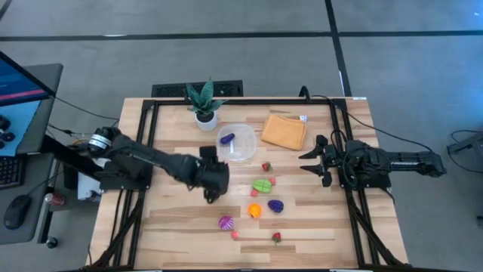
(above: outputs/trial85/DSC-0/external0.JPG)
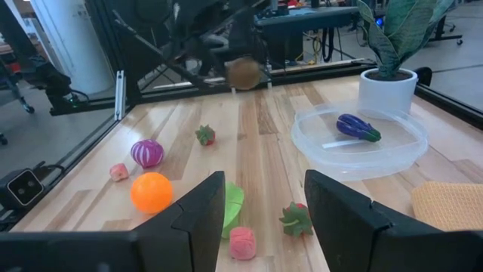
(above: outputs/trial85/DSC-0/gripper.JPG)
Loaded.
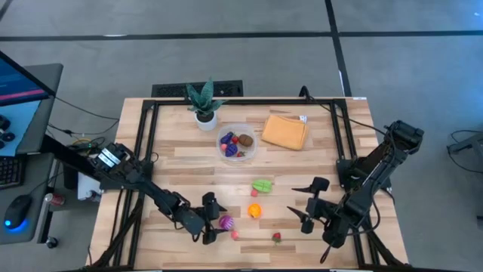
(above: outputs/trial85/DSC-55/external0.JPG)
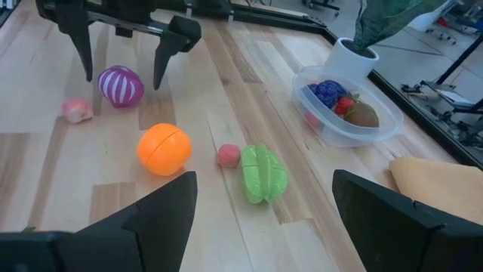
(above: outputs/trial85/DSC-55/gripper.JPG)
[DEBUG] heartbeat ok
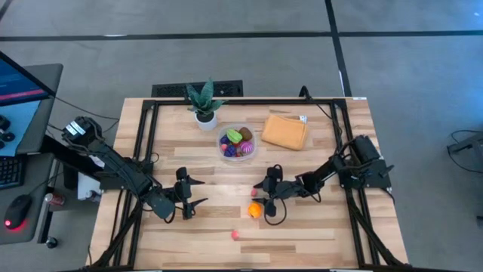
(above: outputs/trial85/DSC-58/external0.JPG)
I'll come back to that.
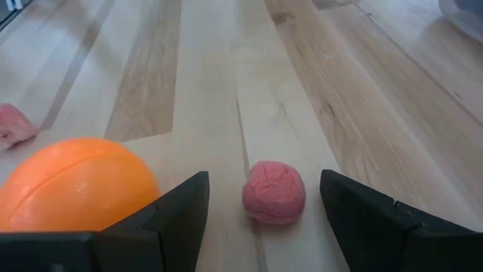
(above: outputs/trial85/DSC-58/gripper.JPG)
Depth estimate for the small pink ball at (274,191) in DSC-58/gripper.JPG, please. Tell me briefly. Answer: Roughly 9.3cm.
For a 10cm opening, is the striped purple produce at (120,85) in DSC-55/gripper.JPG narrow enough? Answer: Yes.
